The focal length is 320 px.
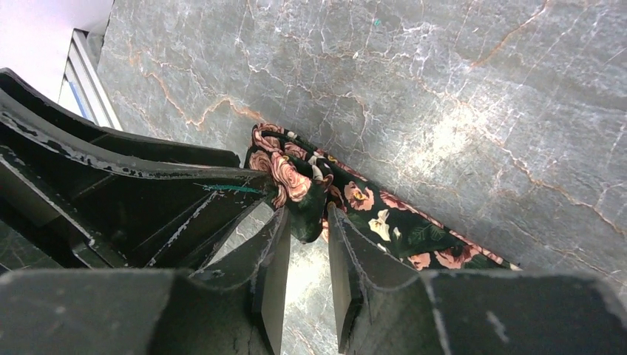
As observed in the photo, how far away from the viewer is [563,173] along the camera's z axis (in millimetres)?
119

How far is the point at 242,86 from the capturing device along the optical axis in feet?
0.74

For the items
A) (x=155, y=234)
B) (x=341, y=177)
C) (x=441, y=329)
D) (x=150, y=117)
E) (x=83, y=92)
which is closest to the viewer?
(x=441, y=329)

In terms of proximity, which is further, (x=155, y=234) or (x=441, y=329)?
(x=155, y=234)

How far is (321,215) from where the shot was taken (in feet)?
0.54

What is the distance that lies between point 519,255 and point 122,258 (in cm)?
16.0

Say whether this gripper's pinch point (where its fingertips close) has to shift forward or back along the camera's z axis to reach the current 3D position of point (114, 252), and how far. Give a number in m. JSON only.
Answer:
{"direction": "back", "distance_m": 0.029}

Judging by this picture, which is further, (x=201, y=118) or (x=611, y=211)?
(x=201, y=118)

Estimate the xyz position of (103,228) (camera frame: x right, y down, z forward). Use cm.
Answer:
(-8.0, 1.9, 12.3)

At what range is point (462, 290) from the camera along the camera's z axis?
33mm

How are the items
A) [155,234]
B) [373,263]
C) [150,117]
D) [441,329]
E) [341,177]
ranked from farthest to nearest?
[150,117]
[341,177]
[155,234]
[373,263]
[441,329]

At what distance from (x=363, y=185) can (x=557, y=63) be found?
0.09 metres

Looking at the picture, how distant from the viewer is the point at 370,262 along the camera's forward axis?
85 millimetres

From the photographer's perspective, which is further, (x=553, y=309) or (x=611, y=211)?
(x=611, y=211)

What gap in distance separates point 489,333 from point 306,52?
18.4 centimetres

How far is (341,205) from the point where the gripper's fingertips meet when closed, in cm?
2.6

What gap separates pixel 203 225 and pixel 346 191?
0.07 metres

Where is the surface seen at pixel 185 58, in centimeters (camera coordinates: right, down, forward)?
(-10.6, -10.1, 26.7)

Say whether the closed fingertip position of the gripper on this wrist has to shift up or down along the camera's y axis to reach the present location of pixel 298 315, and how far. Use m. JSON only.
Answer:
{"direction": "down", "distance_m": 0.073}

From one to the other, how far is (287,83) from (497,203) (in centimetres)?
13.4

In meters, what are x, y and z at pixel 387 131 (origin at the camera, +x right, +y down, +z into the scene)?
(0.038, -0.024, 0.162)

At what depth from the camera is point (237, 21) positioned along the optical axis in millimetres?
224

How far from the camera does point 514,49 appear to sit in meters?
0.13

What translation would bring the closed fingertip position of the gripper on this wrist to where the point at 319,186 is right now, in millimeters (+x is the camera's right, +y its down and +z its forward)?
(5, -13, 9)

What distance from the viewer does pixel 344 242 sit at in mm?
100

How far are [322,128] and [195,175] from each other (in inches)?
3.05

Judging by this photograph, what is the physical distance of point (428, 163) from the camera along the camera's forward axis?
150mm
